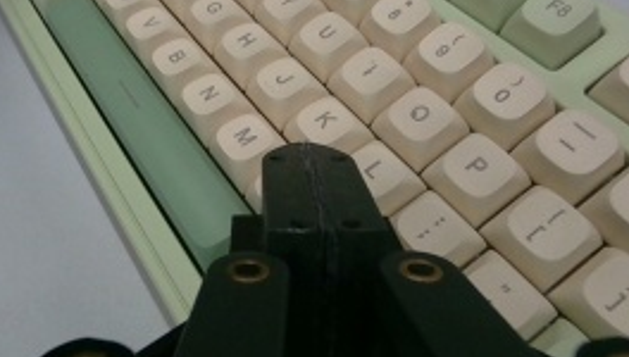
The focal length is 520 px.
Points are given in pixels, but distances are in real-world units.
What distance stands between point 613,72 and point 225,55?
0.325 ft

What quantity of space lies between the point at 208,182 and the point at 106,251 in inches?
1.83

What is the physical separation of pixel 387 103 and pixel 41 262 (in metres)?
0.111

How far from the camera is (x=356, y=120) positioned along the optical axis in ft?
0.440

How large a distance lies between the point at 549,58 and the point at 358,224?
8.9 cm

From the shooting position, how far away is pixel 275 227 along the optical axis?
7.7cm

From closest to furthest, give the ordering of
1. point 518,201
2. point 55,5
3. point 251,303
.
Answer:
point 251,303, point 518,201, point 55,5

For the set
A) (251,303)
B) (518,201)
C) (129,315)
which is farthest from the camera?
(129,315)

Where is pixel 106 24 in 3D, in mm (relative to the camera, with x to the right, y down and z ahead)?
(-70, -51, 164)

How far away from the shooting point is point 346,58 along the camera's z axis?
144 millimetres

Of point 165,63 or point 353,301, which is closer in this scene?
point 353,301

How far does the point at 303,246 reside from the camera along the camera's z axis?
7.7 centimetres

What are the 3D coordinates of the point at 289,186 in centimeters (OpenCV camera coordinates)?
(-0.4, 0.1, 8.8)

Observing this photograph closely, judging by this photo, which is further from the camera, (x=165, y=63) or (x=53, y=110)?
(x=53, y=110)

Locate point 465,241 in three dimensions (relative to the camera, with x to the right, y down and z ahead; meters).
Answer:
(0.032, 0.013, 0.115)

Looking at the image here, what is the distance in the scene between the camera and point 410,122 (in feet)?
0.428

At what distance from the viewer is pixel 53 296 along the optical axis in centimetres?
14.4

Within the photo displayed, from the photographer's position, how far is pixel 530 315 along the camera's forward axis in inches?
4.21

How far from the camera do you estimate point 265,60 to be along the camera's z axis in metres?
0.146

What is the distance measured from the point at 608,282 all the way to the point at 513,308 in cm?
1.9

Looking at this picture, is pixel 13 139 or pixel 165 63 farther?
pixel 13 139

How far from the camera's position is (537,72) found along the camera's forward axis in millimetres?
138
